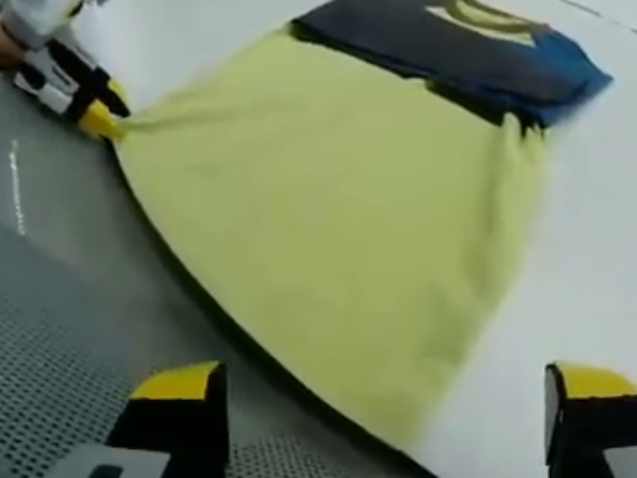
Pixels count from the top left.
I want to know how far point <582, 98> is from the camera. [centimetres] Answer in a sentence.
Its depth is about 25 cm.
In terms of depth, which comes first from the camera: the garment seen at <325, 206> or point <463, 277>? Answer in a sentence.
Point <463, 277> is closer.
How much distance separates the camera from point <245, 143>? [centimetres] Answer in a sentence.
Point <245, 143> sits about 29 cm away.
